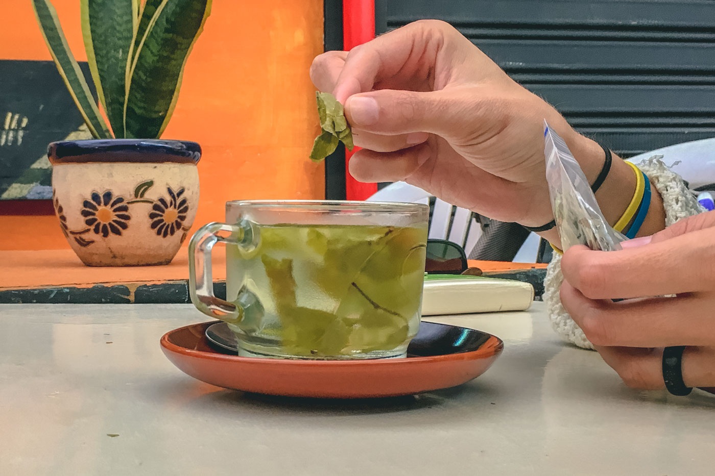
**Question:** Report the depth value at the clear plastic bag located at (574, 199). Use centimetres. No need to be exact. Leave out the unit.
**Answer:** 41

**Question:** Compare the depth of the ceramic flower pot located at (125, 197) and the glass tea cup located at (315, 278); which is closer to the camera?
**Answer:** glass tea cup

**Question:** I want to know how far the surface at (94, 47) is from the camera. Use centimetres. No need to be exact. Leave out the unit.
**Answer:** 84

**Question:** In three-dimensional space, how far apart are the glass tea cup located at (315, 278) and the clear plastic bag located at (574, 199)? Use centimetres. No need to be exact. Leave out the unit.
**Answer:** 11

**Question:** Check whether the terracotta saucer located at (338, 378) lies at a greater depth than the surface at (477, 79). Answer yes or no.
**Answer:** no

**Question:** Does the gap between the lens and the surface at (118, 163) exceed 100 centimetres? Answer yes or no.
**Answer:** no

